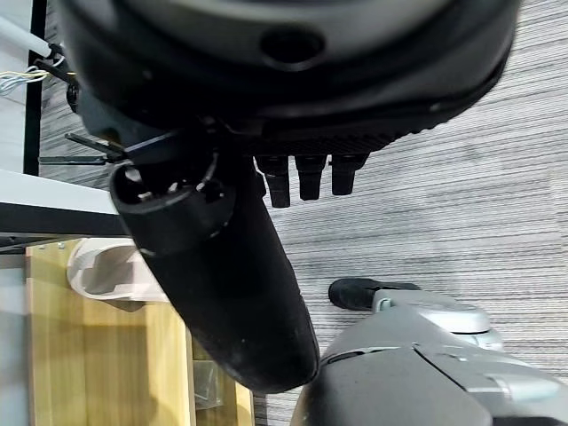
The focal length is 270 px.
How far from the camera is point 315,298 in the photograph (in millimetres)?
594

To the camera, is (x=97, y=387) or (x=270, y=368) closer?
(x=270, y=368)

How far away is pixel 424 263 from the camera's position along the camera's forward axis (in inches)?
20.91

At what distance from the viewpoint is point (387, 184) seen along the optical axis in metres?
0.564

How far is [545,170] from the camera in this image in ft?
1.583

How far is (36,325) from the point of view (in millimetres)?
398

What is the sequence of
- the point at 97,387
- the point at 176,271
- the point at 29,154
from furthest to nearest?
the point at 29,154
the point at 97,387
the point at 176,271

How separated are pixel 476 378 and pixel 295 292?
0.066 metres

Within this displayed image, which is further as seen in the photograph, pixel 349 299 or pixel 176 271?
pixel 349 299

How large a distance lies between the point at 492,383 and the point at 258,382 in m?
0.074

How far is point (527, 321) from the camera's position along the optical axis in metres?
0.473

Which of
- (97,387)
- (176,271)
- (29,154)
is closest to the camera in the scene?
(176,271)

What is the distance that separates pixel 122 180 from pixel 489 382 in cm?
12.2

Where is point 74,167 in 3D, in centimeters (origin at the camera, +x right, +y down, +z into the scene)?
(-67.1, -17.9, 88.4)

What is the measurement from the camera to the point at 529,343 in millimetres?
469

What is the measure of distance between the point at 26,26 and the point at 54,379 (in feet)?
3.900

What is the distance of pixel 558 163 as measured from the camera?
0.477 metres

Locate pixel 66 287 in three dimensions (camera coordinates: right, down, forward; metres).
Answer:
(-0.346, 0.104, 0.439)

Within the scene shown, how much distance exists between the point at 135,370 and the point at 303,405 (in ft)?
1.360

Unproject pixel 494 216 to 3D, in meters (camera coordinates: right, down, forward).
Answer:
(0.397, -0.010, 0.502)

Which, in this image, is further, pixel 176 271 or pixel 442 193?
pixel 442 193

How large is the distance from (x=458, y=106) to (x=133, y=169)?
71 mm

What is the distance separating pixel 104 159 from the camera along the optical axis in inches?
31.84
